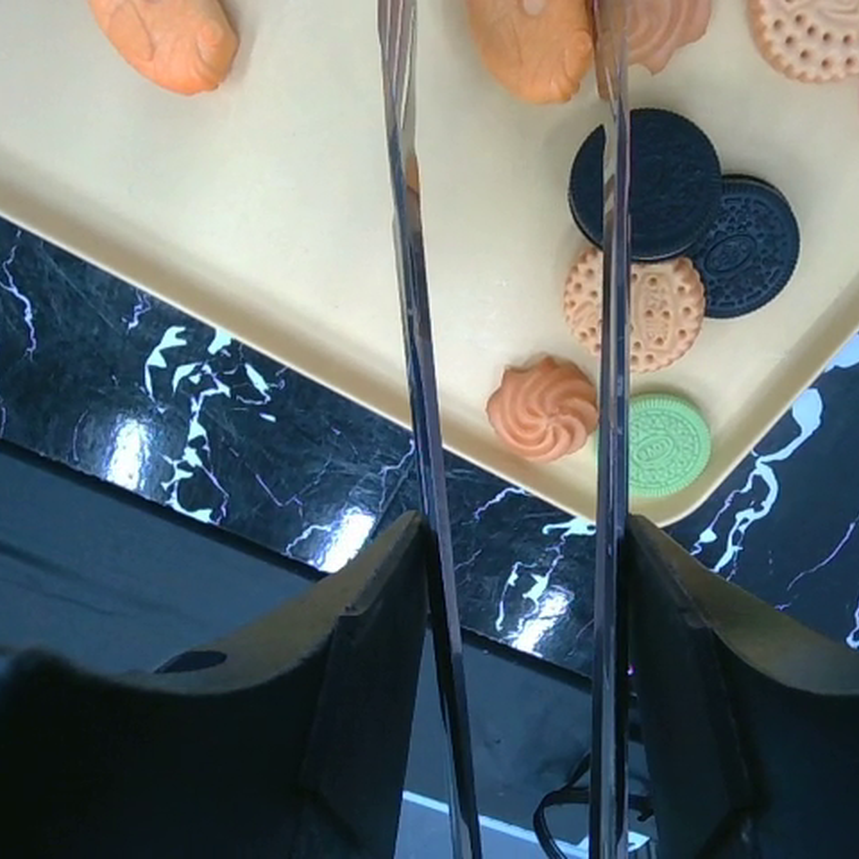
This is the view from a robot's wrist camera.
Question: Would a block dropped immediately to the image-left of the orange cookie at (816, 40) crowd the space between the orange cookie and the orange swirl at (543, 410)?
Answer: yes

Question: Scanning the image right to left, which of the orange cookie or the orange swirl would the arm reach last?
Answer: the orange swirl

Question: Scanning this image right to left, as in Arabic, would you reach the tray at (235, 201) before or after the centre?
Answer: after

